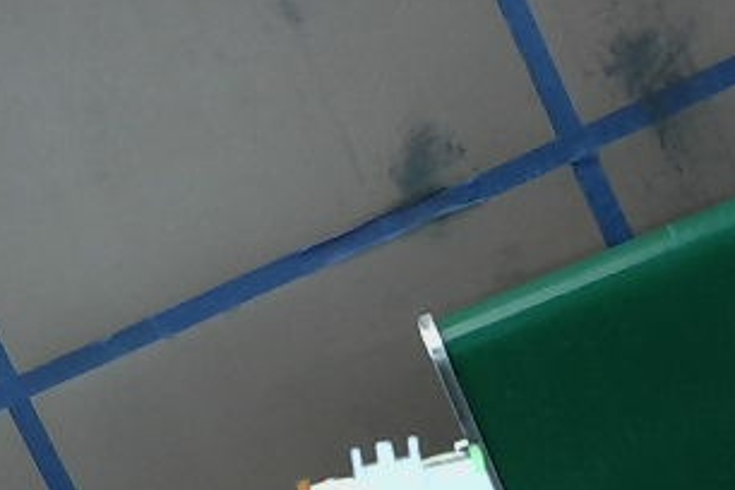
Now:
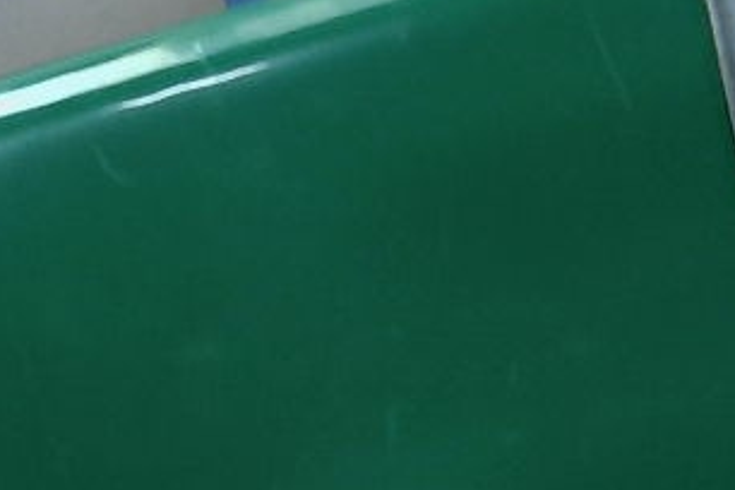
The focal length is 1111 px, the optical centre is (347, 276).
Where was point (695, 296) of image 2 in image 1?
out of view
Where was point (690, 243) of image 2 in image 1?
out of view
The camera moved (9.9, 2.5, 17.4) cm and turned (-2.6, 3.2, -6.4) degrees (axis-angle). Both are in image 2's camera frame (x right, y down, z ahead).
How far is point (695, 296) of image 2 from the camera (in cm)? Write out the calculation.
Match in image 1: out of view, so can't triangulate
Estimated depth ≈ 18.7 cm
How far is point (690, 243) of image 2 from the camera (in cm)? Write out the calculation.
Match in image 1: out of view, so can't triangulate
Estimated depth ≈ 18.5 cm
